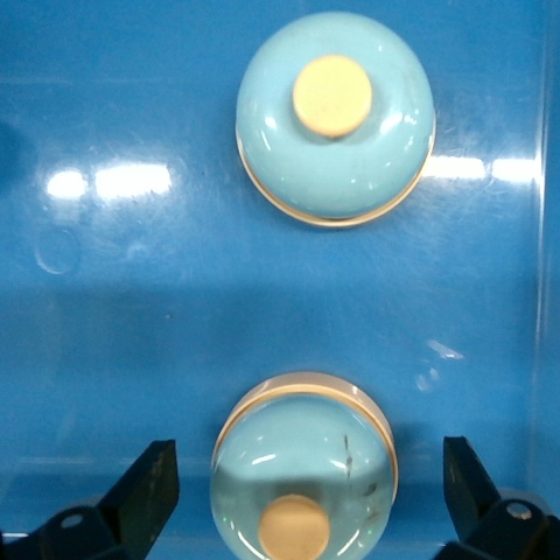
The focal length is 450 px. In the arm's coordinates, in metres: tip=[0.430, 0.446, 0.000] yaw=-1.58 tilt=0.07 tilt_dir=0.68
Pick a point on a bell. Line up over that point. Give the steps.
Bell: at (302, 449)
Spot straight below the gripper: (310, 446)
Error right in the picture ~ 0.002 m
Error up in the picture ~ 0.014 m
Picture right, in the arm's axes = (cos(yaw), sin(yaw)) = (cos(-1.58), sin(-1.58)) = (-0.009, -1.000)
Picture up, in the arm's axes = (-sin(yaw), cos(yaw)) = (1.000, -0.009)
Move = error right * picture right + error up * picture up = 0.002 * (-0.009, -1.000) + 0.014 * (1.000, -0.009) = (0.014, -0.002) m
Goal = tip + move = (0.430, 0.446) + (0.014, -0.002) = (0.444, 0.444) m
Length of the move = sqrt(0.014**2 + (-0.002)**2) = 0.014 m
Lined up before moving (within 0.02 m)? 0.014 < 0.02, so yes
